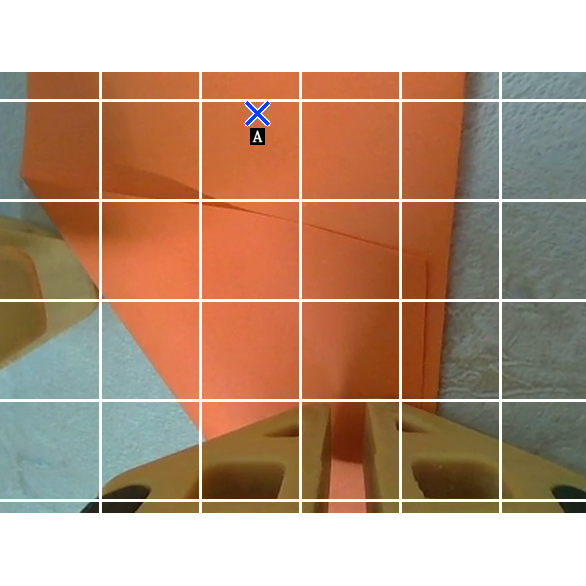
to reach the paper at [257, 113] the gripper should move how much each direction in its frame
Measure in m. left: 0.016 / up: 0.050 / forward: 0.018
